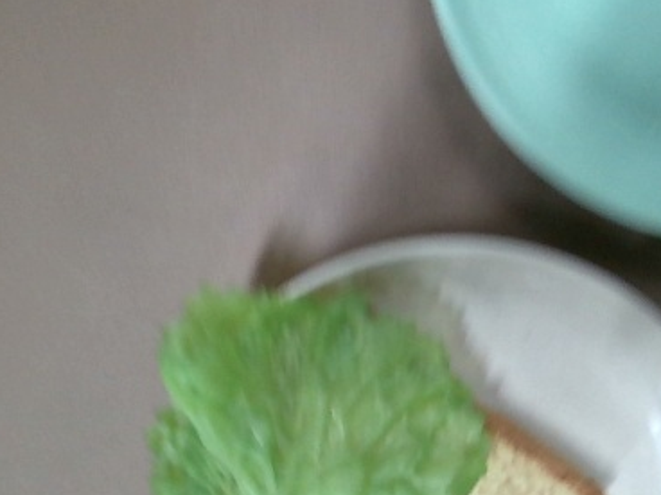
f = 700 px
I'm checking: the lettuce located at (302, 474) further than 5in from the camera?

yep

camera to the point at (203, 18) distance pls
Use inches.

10in

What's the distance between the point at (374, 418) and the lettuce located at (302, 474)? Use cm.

3cm

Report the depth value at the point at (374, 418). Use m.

0.23m

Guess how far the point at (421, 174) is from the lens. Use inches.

10in

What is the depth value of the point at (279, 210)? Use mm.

255mm

